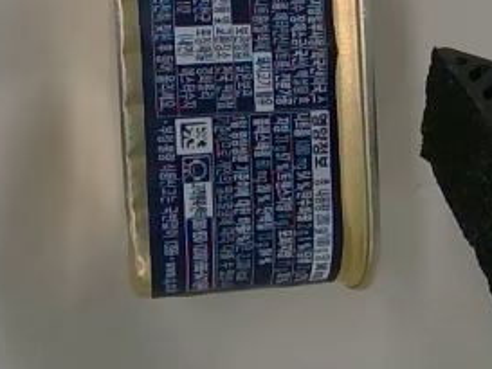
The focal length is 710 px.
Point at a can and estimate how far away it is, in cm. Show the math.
Pixel: (233, 74)
Edges: (119, 75), (366, 62)
Apparent size = √((366 - 119)² + (75 - 62)²) = 247 px
Physical size ≈ 4.9 cm
Distance = focal length × physical size / apparent size = 710 × 4.9 / 247 = 14.1 cm
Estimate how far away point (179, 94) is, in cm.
13.9
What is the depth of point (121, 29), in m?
0.140
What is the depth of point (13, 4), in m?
0.181
